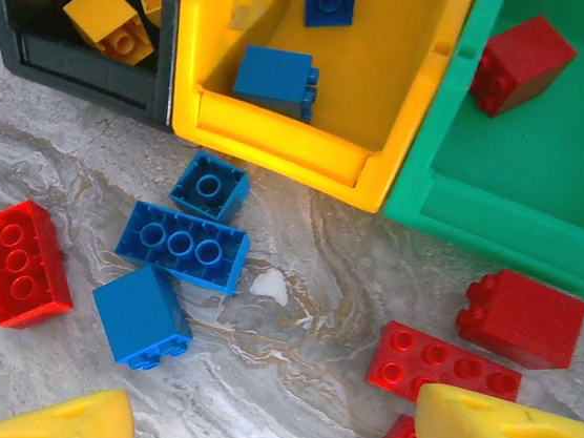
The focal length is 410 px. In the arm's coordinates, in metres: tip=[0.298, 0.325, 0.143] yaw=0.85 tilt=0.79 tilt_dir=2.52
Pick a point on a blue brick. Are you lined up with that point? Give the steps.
Blue brick: pixel (146, 328)
Going straight down, the gripper lands at: (297, 403)
Offset right in the picture ≈ -0.069 m
Offset up in the picture ≈ 0.034 m
Picture right, in the arm's axes = (cos(yaw), sin(yaw)) = (cos(0.85), sin(0.85)) = (0.660, 0.751)
Picture up, in the arm's axes = (-sin(yaw), cos(yaw)) = (-0.751, 0.660)
Move = offset right × picture right + offset up × picture up = -0.069 × (0.660, 0.751) + 0.034 × (-0.751, 0.660) = (-0.071, -0.029) m
Target = tip + move = (0.298, 0.325) + (-0.071, -0.029) = (0.227, 0.296) m
Distance to move = √((-0.071)² + (-0.029)²) = 0.077 m
Lined up (within 0.02 m)? 0.077 ≥ 0.02, so no
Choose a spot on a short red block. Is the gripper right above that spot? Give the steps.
Short red block: pixel (24, 265)
Going straight down, the gripper lands at: (297, 403)
Offset right in the picture ≈ -0.142 m
Offset up in the picture ≈ 0.071 m
Picture right, in the arm's axes = (cos(yaw), sin(yaw)) = (cos(0.85), sin(0.85)) = (0.660, 0.751)
Picture up, in the arm's axes = (-sin(yaw), cos(yaw)) = (-0.751, 0.660)
Move = offset right × picture right + offset up × picture up = -0.142 × (0.660, 0.751) + 0.071 × (-0.751, 0.660) = (-0.147, -0.060) m
Target = tip + move = (0.298, 0.325) + (-0.147, -0.060) = (0.151, 0.265) m
Distance to move = √((-0.147)² + (-0.060)²) = 0.159 m
Lined up (within 0.02 m)? 0.159 ≥ 0.02, so no
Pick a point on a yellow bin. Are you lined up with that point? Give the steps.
Yellow bin: pixel (381, 63)
Going straight down, the gripper lands at: (297, 403)
Offset right in the picture ≈ 0.061 m
Offset up in the picture ≈ 0.202 m
Picture right, in the arm's axes = (cos(yaw), sin(yaw)) = (cos(0.85), sin(0.85)) = (0.660, 0.751)
Picture up, in the arm's axes = (-sin(yaw), cos(yaw)) = (-0.751, 0.660)
Move = offset right × picture right + offset up × picture up = 0.061 × (0.660, 0.751) + 0.202 × (-0.751, 0.660) = (-0.111, 0.179) m
Target = tip + move = (0.298, 0.325) + (-0.111, 0.179) = (0.187, 0.504) m
Distance to move = √((-0.111)² + 0.179²) = 0.211 m
Lined up (within 0.02 m)? 0.211 ≥ 0.02, so no
